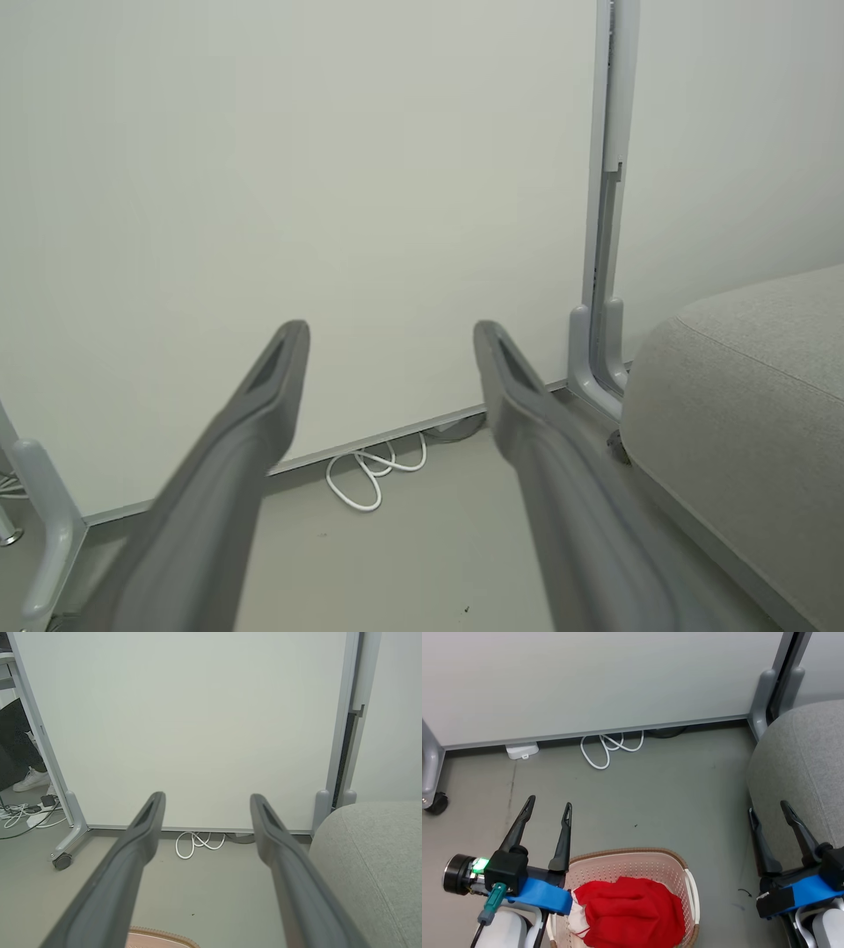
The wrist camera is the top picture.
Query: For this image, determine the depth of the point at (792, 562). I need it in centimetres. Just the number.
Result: 43.1
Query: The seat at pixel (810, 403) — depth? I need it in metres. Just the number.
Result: 0.414
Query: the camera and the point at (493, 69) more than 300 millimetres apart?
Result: yes
